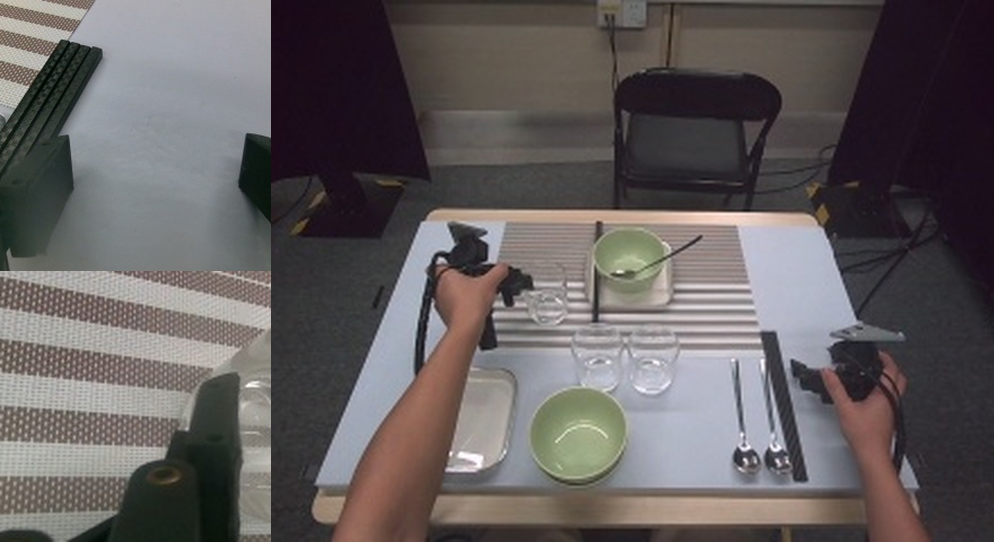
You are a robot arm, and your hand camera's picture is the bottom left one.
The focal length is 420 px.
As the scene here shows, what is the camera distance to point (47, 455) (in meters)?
0.154

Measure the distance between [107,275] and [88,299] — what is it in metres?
0.013

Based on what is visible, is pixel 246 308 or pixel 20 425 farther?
pixel 246 308

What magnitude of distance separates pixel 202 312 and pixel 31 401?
0.077 m

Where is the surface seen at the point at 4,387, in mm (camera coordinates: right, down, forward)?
(-42, -6, 154)

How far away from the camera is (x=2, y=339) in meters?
0.157

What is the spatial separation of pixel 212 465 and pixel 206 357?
0.107 meters

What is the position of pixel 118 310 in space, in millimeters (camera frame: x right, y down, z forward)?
(-6, -38, 170)

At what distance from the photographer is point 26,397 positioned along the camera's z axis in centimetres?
15.5

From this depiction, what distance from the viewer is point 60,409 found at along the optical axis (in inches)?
6.20

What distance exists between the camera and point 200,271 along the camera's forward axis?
7.20 inches

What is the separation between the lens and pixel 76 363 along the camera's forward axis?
0.162 m

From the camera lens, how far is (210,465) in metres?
0.075

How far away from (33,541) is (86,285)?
0.404ft

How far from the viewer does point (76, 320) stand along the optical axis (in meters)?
0.165

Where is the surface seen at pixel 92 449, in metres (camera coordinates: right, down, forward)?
(-0.014, 0.015, 0.158)

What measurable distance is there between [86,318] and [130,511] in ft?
0.372

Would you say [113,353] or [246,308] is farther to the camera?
[246,308]

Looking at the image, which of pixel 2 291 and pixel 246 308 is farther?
pixel 246 308

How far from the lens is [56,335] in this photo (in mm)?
162

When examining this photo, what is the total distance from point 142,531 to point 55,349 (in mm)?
111
